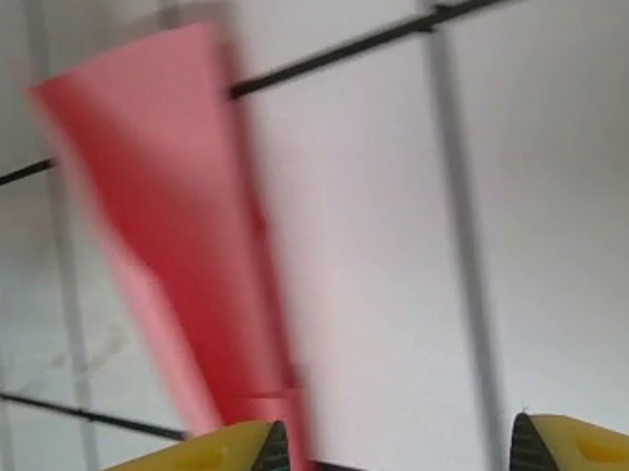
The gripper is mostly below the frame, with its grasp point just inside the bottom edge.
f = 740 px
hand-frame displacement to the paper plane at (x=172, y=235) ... left by 6.3 cm / down by 3.4 cm / forward by 11.3 cm
